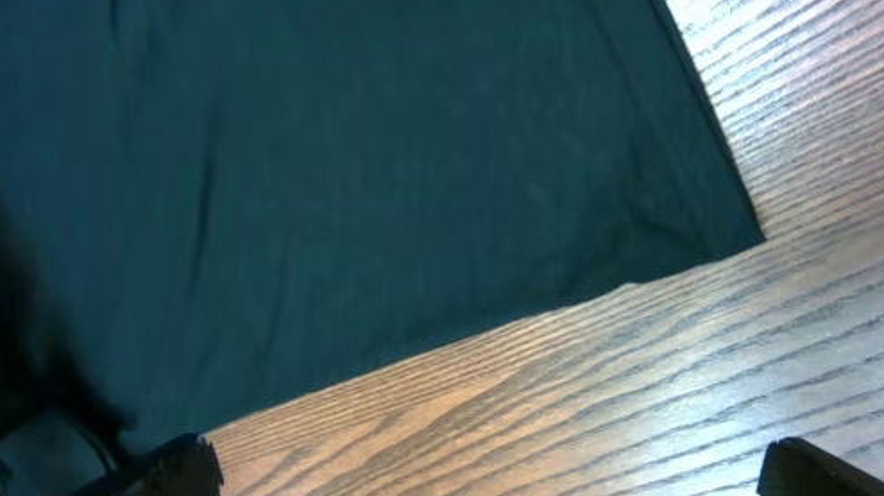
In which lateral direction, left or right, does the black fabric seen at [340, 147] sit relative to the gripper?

left

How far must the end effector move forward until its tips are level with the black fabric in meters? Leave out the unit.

0.183

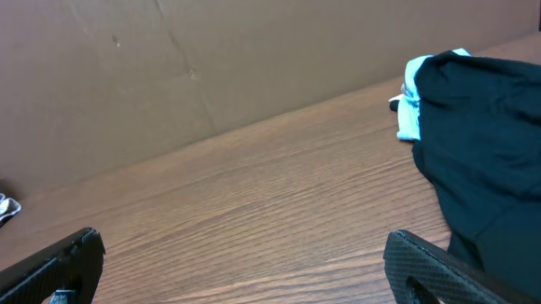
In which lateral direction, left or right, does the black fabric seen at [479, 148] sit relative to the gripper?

right

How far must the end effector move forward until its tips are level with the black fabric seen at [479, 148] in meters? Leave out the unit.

0.207

